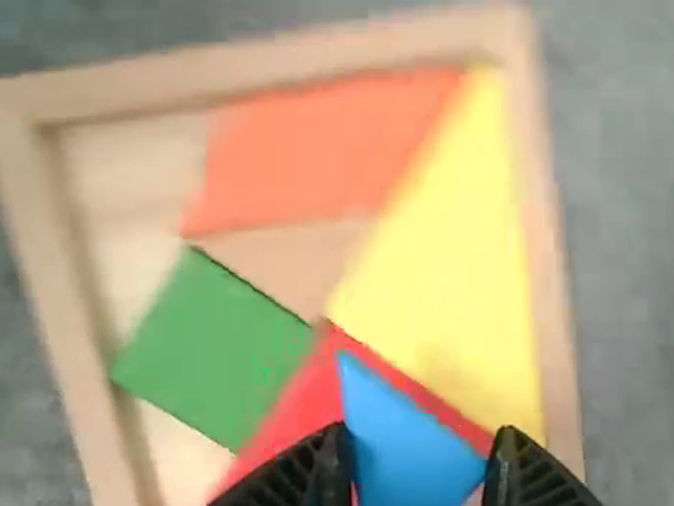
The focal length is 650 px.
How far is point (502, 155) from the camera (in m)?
0.154
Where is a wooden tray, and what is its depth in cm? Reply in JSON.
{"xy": [15, 213], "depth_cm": 14.2}
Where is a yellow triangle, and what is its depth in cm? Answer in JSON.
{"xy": [457, 286], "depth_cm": 15.7}
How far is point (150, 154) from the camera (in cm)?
14.8
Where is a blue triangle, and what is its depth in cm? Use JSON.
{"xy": [399, 482], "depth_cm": 14.1}
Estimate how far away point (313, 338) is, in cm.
15.4
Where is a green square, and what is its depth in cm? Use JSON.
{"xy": [210, 351], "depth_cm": 15.1}
